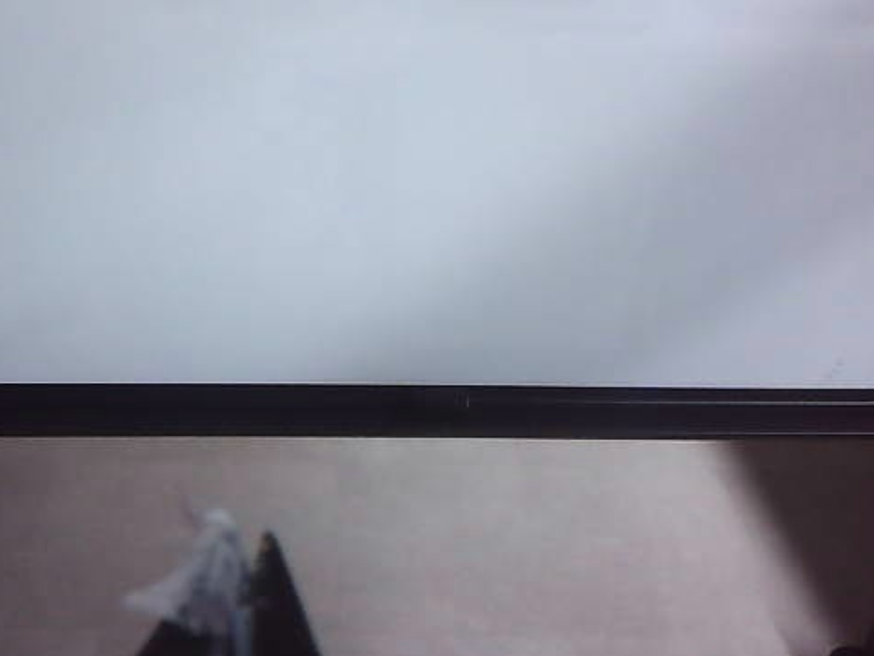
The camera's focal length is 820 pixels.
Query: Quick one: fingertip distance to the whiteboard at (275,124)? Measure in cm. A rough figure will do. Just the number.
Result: 31
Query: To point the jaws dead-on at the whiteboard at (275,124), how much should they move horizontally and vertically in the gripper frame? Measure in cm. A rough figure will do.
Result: 2 left / 7 down
